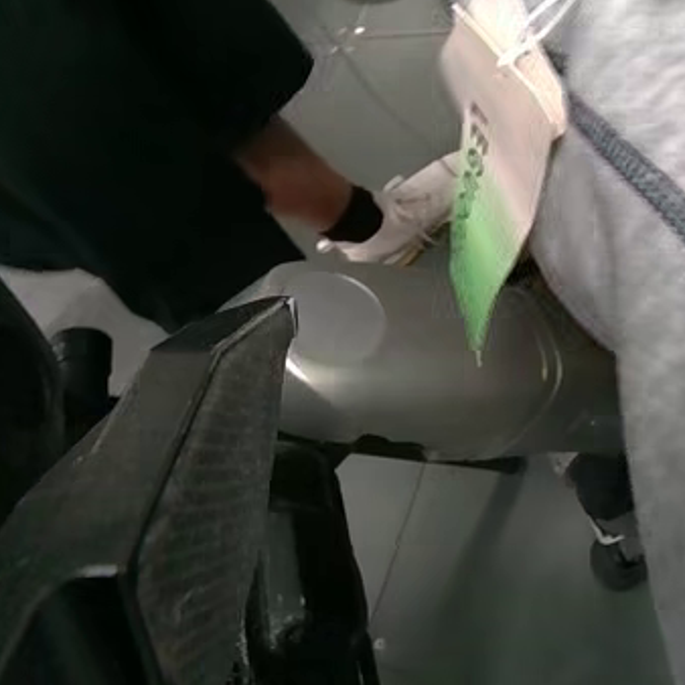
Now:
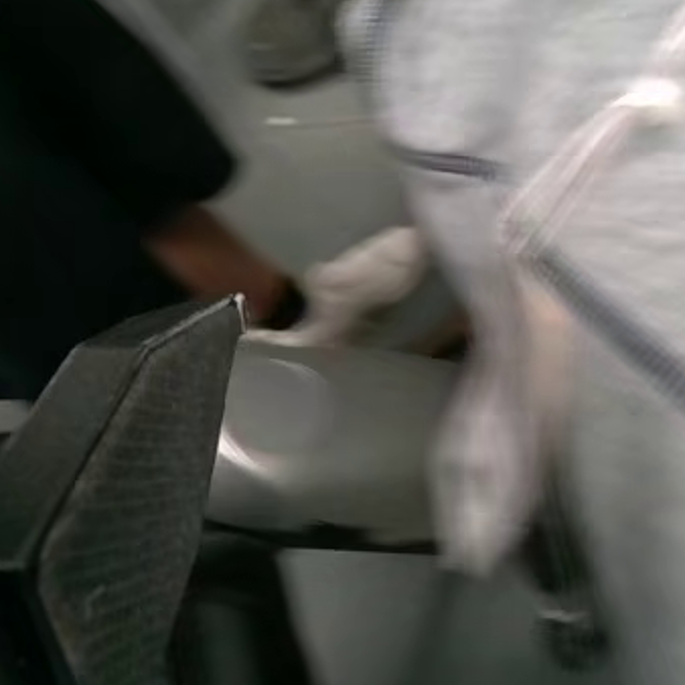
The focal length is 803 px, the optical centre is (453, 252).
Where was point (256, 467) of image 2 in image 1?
[318, 383]
